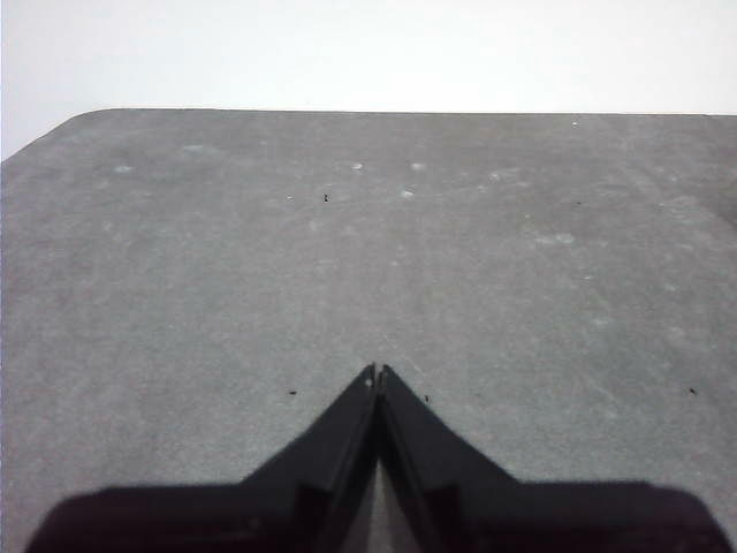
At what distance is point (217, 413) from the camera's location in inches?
10.52

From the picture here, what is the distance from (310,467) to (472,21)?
67.0 cm

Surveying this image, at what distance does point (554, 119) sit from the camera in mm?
692

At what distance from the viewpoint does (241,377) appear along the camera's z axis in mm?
289

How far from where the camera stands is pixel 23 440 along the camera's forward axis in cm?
25.1

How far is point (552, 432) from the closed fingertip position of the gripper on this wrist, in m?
0.164

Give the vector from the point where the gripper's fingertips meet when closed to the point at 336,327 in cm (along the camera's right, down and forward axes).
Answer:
(-2.5, 0.5, 19.3)

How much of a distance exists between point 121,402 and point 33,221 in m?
0.247

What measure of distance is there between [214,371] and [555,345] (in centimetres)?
20.0

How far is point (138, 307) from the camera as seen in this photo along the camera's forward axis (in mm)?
339

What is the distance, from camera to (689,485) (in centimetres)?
23.7

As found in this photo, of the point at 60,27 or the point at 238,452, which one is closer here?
the point at 238,452

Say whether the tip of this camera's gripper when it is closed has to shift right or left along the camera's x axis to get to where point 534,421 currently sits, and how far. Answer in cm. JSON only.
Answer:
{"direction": "right", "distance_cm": 8.1}

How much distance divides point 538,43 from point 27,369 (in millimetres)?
642

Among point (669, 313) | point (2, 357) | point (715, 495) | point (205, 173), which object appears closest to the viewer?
point (715, 495)

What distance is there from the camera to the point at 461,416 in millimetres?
269

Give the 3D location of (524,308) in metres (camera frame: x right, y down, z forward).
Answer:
(0.097, 0.020, 0.346)

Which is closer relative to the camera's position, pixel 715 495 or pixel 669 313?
pixel 715 495

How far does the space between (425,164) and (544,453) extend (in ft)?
1.207

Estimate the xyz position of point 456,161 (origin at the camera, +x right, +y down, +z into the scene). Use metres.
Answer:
(0.086, -0.124, 0.564)

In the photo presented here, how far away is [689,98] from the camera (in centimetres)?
70.3

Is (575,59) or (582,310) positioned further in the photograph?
(575,59)

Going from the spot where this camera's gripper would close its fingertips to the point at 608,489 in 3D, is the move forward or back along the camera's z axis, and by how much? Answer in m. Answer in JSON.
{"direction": "back", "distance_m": 0.076}

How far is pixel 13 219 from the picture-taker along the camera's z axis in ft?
1.433

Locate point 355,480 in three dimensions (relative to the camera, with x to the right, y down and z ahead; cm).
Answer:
(-0.4, 3.7, 9.4)

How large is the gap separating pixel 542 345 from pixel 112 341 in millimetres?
257

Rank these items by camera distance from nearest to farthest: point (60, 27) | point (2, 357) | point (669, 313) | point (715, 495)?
point (715, 495), point (2, 357), point (669, 313), point (60, 27)
